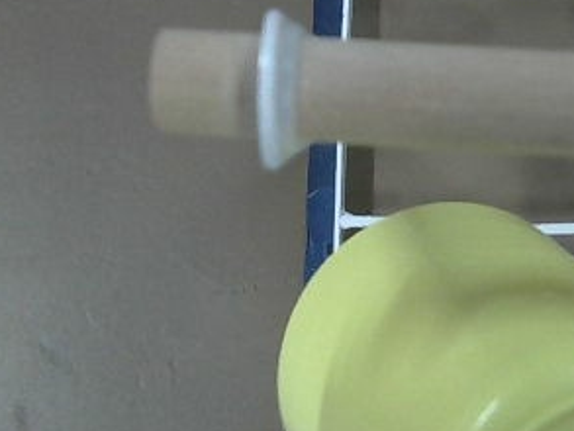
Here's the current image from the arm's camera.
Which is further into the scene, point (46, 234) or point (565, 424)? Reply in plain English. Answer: My answer is point (46, 234).
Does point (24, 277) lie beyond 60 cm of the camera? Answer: no
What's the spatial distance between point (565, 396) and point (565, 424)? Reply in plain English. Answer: Roughly 0.4 cm.
